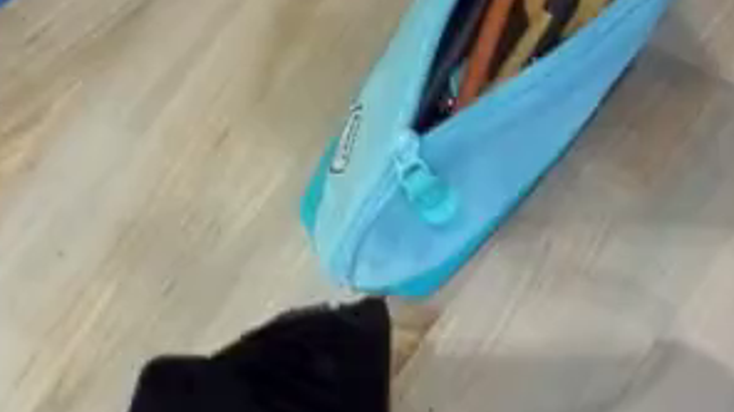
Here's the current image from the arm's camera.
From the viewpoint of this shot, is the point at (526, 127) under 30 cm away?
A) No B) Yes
A
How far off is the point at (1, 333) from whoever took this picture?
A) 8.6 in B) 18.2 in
B
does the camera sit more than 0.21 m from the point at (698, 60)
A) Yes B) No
A
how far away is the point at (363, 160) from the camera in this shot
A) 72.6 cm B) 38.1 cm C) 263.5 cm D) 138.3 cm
B
